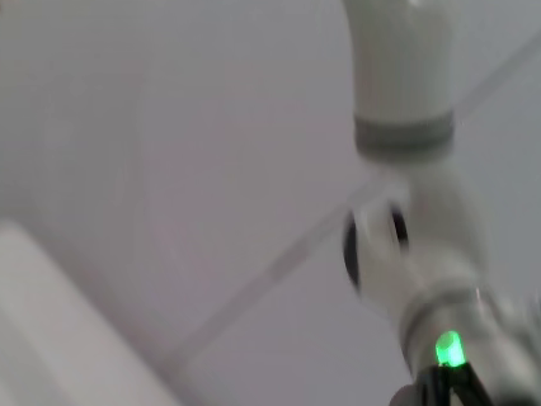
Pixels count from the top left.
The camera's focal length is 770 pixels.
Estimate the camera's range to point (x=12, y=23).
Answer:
That's 28.8 in.
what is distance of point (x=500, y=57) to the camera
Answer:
Looks like 29.2 in.
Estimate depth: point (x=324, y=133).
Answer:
About 29.4 in.
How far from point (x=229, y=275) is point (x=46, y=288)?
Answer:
My estimate is 7.1 in.
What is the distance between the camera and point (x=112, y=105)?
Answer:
That's 29.2 in.
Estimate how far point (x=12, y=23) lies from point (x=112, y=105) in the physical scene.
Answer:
Best guess: 4.8 in.
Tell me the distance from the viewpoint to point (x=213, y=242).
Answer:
30.0 in from the camera.
